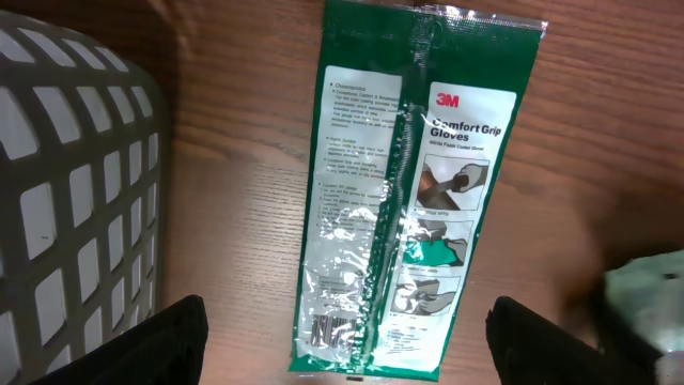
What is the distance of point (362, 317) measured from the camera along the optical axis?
11.39 inches

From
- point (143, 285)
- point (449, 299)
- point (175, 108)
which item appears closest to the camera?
point (143, 285)

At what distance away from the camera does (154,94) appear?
0.21m

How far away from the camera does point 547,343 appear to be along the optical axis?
0.07 metres

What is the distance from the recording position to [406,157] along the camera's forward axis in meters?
0.24

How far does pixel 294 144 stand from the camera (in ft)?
0.82

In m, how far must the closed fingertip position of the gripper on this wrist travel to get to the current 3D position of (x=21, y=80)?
0.12

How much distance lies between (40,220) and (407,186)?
0.20m

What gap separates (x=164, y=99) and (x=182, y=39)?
0.04 metres

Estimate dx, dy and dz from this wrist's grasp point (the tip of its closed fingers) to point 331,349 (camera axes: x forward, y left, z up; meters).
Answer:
(0.208, 0.009, -0.103)

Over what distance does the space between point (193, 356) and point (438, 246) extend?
0.669ft

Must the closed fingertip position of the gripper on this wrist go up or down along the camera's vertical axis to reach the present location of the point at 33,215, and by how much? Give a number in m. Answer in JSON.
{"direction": "up", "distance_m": 0.027}

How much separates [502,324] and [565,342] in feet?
0.07

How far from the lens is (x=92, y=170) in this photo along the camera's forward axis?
139 mm

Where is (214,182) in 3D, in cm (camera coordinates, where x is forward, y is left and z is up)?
(26.0, 9.7, 0.8)

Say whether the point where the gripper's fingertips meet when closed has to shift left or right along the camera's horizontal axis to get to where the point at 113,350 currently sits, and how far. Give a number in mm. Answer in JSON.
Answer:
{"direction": "left", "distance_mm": 42}

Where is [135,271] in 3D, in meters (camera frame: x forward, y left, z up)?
(0.198, 0.119, -0.045)

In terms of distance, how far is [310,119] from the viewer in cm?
24.4

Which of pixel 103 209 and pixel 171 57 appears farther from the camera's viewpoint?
pixel 171 57

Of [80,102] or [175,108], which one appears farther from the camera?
[175,108]

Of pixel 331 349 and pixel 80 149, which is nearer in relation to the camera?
pixel 80 149

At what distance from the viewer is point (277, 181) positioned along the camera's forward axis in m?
0.26

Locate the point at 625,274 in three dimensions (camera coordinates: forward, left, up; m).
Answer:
(0.277, -0.228, -0.065)

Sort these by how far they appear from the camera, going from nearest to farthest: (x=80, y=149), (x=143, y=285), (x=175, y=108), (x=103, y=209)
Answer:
1. (x=80, y=149)
2. (x=103, y=209)
3. (x=143, y=285)
4. (x=175, y=108)

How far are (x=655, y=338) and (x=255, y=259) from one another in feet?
0.99

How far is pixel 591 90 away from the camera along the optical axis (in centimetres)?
23.8

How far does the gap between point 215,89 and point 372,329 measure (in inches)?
8.86
